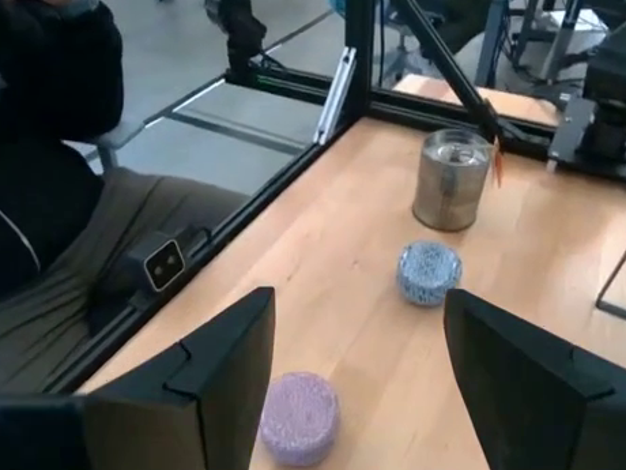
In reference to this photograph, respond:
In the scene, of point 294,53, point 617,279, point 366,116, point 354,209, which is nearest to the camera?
point 617,279

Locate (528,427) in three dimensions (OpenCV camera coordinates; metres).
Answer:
(0.035, 0.031, 0.071)

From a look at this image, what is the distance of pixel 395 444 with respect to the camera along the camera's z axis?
13.39 inches

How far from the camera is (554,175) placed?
1.905 ft

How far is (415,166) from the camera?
0.612 metres

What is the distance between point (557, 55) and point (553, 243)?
8.333 ft

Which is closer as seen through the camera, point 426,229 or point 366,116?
point 426,229

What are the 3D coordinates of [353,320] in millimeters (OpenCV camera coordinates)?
(39, 83, 427)

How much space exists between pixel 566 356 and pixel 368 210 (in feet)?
1.578

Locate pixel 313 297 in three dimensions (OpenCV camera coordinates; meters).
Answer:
(0.001, 0.064, 0.451)

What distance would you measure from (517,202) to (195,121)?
2171mm

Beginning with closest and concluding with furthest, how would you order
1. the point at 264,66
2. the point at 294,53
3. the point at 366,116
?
the point at 366,116, the point at 264,66, the point at 294,53

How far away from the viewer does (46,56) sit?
2.143 ft

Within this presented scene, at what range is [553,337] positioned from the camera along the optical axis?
0.078 metres

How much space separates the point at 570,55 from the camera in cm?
249.8

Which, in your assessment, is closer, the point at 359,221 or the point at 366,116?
the point at 359,221

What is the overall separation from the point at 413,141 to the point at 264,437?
0.483 meters

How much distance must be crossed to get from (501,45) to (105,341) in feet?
6.273

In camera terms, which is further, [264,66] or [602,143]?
[264,66]

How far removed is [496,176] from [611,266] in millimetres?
182

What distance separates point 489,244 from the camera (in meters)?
0.495

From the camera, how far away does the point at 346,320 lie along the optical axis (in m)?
0.428

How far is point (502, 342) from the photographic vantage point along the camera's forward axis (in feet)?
0.257
